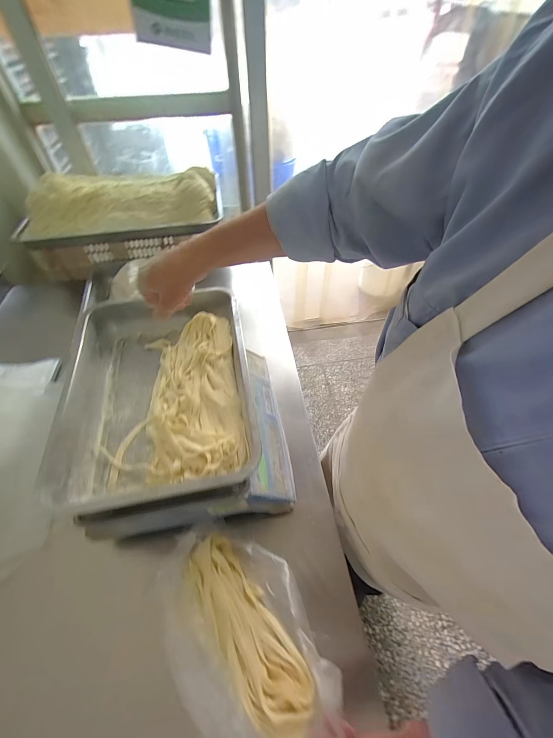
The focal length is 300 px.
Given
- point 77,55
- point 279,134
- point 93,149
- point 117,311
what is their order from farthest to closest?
1. point 279,134
2. point 93,149
3. point 77,55
4. point 117,311

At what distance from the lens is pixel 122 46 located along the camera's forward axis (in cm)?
72.8

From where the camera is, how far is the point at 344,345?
5.891ft

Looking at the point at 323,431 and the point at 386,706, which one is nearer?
the point at 386,706

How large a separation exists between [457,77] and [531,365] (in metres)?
2.107

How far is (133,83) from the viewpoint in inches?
34.49

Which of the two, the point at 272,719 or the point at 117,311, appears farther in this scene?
the point at 117,311

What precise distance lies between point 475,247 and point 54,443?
52.0 centimetres

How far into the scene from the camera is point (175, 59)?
2.664 feet

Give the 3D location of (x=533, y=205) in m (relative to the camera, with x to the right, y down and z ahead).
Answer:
(0.144, -0.091, 0.167)

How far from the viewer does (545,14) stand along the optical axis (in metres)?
0.165

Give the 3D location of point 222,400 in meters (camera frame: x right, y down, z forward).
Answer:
(-0.086, 0.050, 0.476)

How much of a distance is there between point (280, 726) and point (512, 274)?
523 millimetres

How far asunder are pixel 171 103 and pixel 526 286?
112.0 cm

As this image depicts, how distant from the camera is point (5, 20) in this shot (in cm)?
82.2

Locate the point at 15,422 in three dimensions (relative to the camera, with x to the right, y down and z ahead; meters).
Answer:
(-0.515, 0.105, 0.592)

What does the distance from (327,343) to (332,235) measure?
1485 mm

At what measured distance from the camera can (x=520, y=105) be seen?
17.0cm

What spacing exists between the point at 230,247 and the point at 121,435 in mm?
343

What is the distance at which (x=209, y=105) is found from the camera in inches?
37.91

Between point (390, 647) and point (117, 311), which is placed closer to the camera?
point (117, 311)

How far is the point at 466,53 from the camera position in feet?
4.844

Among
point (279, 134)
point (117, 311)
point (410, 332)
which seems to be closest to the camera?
point (410, 332)
